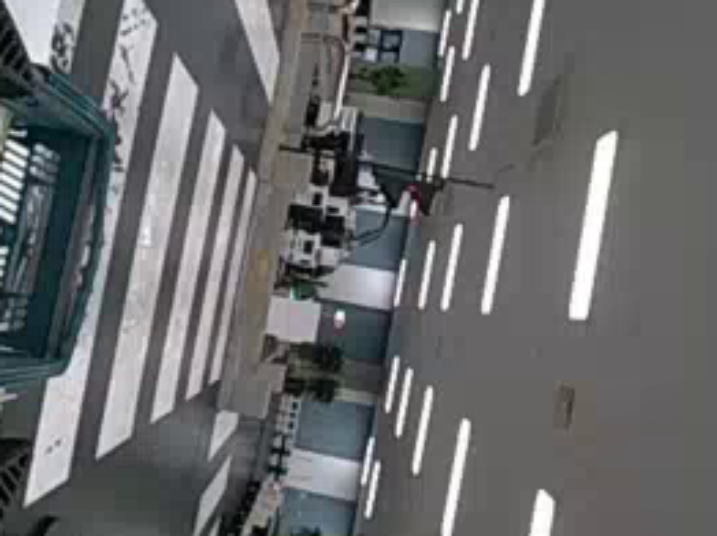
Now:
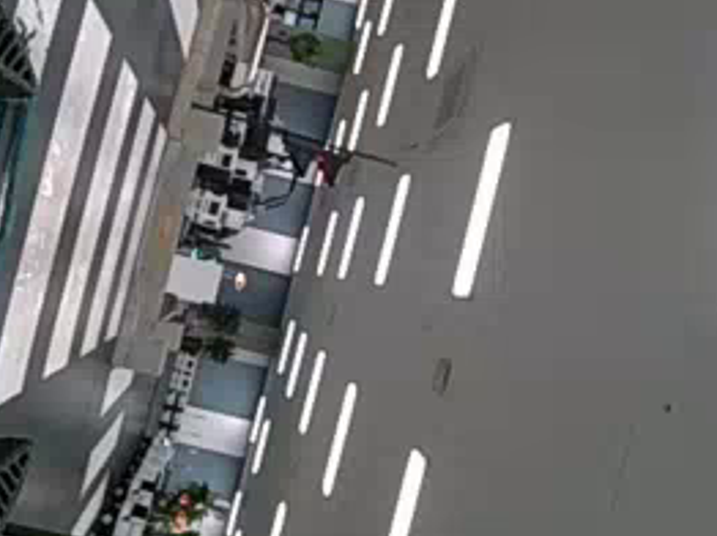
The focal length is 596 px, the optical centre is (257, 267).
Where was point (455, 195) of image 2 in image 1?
[562, 213]
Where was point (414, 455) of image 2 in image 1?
[541, 497]
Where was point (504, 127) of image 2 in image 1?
[610, 137]
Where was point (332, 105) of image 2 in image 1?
[421, 134]
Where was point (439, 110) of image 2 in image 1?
[535, 127]
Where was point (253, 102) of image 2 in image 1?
[339, 139]
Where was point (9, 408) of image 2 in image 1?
[121, 452]
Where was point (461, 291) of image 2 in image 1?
[577, 313]
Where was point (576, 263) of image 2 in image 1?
[710, 274]
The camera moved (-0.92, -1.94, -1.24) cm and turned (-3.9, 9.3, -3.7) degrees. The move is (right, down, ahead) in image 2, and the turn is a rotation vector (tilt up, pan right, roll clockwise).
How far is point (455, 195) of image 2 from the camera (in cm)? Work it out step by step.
Match in image 1: (562, 213)
Lens distortion: small
Without the rotation = (562, 213) rotated by (3.9, -9.3, 3.7) degrees = (454, 192)
Parallax in y = 192 - 195 = -3 px, too small to triangulate
Depth ≈ 493.1 cm
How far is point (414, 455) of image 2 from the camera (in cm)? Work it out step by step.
Match in image 1: (541, 497)
Lens distortion: small
Without the rotation = (541, 497) rotated by (3.9, -9.3, 3.7) degrees = (412, 453)
Parallax in x = 412 - 414 = -2 px, too small to triangulate
Depth ≈ 427.6 cm
